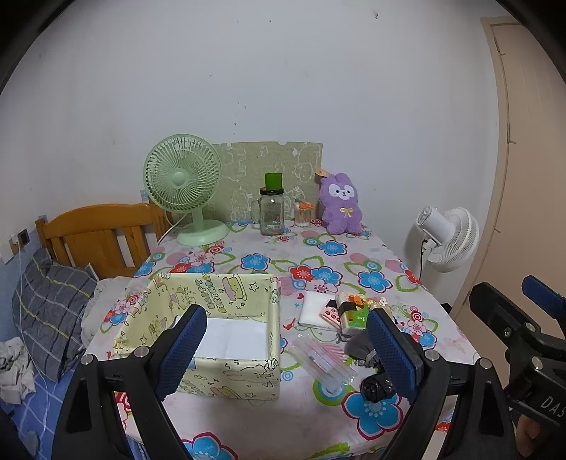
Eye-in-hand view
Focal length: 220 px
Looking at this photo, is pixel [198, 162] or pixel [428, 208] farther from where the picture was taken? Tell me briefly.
Pixel [428, 208] is further away.
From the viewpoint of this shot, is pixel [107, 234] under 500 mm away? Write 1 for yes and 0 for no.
0
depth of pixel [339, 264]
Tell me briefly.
Roughly 522 mm from the viewpoint.
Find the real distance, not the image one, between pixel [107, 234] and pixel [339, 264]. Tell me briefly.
Around 907 mm, point to point.
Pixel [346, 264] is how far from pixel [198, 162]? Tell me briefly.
Just about 441 mm.
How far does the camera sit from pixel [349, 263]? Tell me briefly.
526 mm, roughly.
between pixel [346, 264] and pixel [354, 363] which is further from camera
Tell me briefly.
Pixel [346, 264] is deeper.
